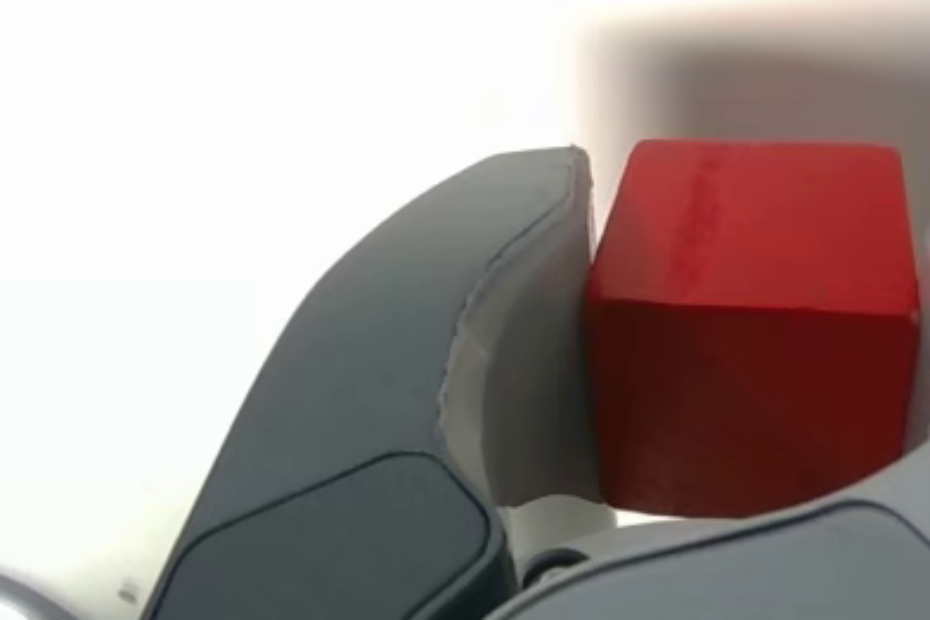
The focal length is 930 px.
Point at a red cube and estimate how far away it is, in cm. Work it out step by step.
Position in the image: (775, 372)
Endpoints: (585, 327), (916, 327)
Size in pixels = 916 - 585 = 331 px
True size ≈ 3.7 cm
Distance from the camera = focal length * true size / size in pixels = 930 * 3.7 / 331 = 10.4 cm
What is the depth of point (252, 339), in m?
0.25
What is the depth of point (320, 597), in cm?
6.6
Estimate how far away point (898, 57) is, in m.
0.16
